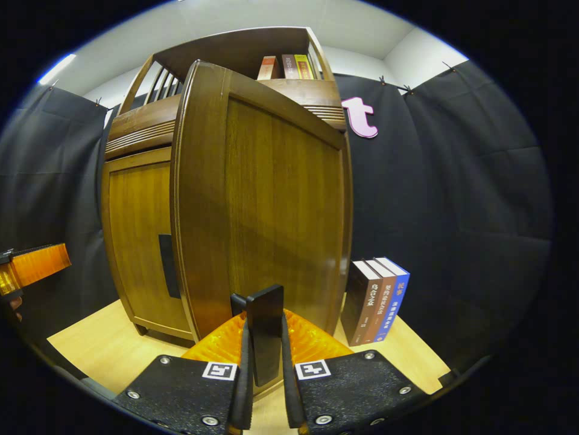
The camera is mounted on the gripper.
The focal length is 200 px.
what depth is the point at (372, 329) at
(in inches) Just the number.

17.2

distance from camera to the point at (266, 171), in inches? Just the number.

7.1

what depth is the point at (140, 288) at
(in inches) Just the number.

13.5

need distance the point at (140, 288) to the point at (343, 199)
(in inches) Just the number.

20.5

